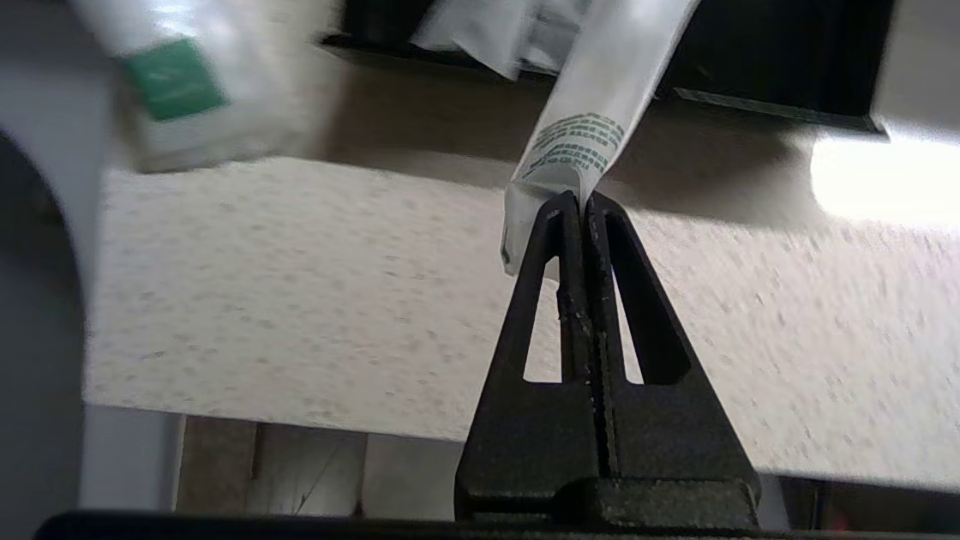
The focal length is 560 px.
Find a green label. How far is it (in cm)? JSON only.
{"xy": [169, 71], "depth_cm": 20.7}
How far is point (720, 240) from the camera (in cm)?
26.2
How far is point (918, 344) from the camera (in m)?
0.271
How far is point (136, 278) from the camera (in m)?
0.245
